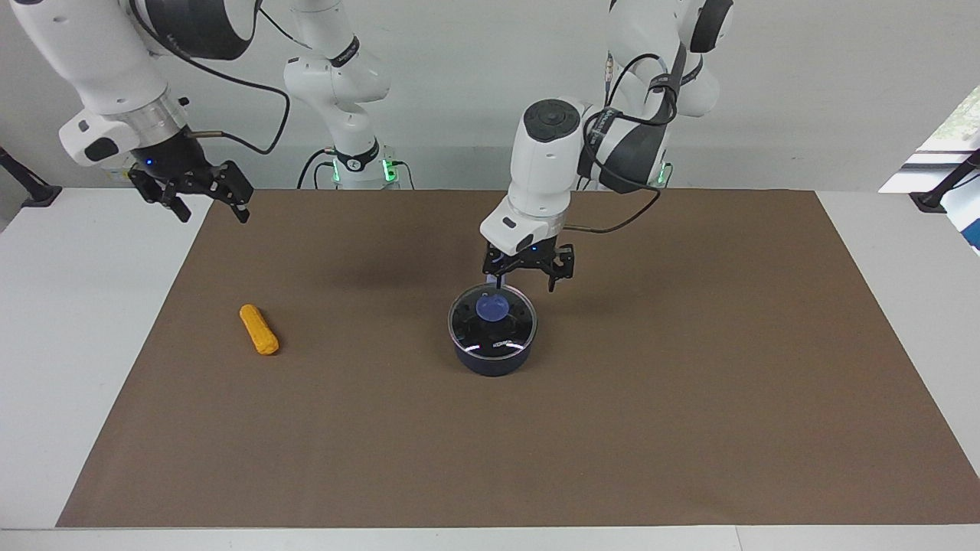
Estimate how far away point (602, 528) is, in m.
0.775
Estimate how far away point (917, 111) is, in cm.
181.7
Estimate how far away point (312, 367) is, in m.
0.939
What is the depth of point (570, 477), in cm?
82.3
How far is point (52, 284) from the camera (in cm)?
104.5
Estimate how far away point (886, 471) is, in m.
0.840
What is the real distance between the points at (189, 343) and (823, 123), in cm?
224.3
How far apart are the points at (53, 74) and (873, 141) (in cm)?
308.9
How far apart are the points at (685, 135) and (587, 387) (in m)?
1.388
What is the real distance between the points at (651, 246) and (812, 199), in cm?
48.9
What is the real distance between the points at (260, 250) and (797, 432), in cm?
119.5
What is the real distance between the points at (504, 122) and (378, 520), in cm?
147.5
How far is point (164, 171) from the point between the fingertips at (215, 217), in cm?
13.4
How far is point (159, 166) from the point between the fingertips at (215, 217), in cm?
14.1
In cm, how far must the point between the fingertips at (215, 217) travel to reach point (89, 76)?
26.4
